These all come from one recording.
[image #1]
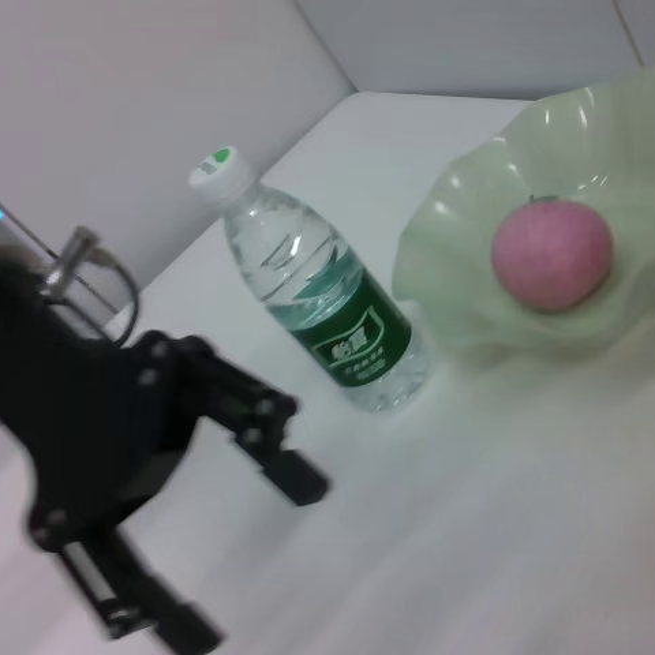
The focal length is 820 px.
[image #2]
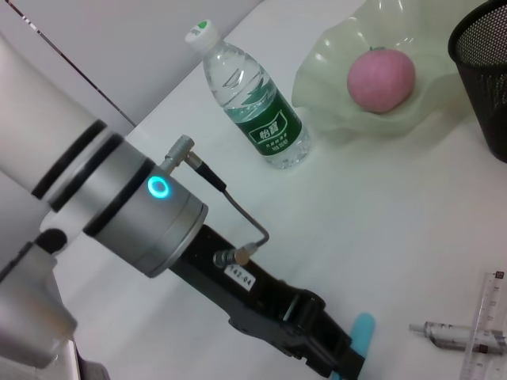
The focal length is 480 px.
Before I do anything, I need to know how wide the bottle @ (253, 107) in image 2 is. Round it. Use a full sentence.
The true width of the bottle @ (253, 107) in image 2 is 2 inches.
